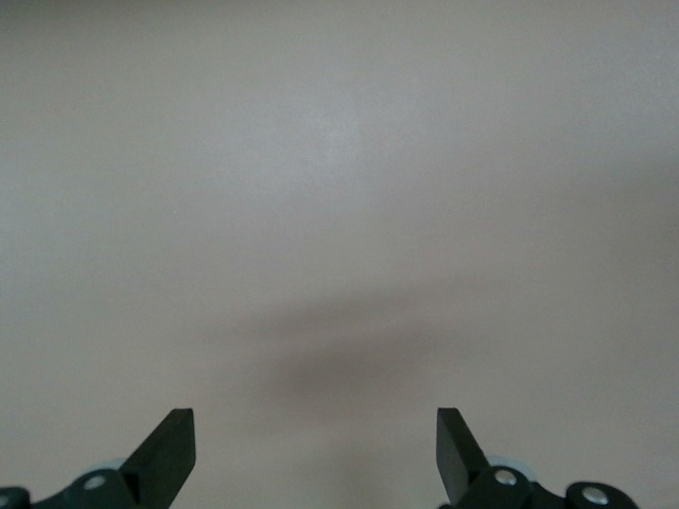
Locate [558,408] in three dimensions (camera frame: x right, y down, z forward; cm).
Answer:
(32.3, 22.4, 61.1)

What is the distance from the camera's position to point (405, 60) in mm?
546

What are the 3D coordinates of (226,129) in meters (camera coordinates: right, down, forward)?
(-0.157, -0.175, 0.555)

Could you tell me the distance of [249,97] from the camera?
1.803 feet

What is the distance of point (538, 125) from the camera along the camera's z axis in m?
0.56

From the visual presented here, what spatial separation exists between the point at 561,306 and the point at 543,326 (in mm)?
38

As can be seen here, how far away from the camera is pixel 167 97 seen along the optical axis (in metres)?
0.55

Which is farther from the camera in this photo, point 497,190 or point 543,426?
point 543,426

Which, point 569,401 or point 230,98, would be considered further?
point 569,401

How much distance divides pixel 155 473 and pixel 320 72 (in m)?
0.53

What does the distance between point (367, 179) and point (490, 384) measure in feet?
1.15

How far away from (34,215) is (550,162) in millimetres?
719

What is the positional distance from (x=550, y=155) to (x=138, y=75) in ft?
1.86

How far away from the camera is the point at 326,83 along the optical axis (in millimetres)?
548

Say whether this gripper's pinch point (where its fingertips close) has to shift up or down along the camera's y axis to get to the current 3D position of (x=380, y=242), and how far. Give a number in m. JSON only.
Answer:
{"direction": "up", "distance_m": 0.086}

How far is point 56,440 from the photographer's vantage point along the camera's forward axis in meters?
0.61

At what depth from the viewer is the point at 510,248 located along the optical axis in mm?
580

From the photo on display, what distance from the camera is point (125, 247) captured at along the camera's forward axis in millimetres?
574

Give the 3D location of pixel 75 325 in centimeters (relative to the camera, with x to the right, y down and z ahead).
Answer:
(-38.4, 9.5, 58.7)

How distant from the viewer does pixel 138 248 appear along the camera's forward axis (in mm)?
574

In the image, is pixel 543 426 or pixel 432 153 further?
pixel 543 426

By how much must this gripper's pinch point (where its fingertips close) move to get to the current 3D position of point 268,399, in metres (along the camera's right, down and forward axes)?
(-0.098, 0.144, 0.440)

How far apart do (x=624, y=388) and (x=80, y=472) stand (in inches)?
32.54

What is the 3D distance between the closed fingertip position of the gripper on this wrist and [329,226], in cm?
42.3

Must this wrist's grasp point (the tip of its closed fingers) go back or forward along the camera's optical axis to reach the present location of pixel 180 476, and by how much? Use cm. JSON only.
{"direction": "back", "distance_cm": 2.7}
